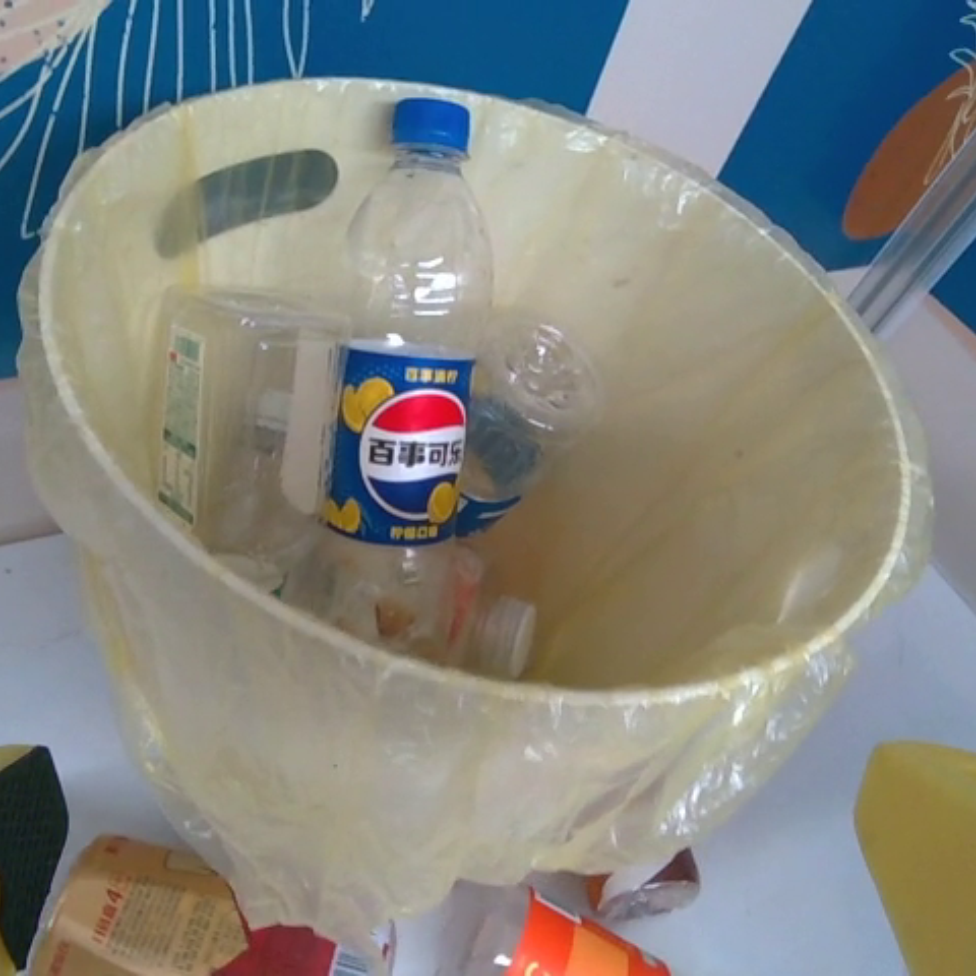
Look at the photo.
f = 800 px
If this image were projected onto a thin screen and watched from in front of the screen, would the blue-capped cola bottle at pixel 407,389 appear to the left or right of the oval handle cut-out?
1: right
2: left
1
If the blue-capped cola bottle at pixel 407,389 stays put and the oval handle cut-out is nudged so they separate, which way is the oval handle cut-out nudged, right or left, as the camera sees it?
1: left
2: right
1
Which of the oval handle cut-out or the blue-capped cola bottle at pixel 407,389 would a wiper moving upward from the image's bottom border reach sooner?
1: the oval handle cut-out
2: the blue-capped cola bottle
2
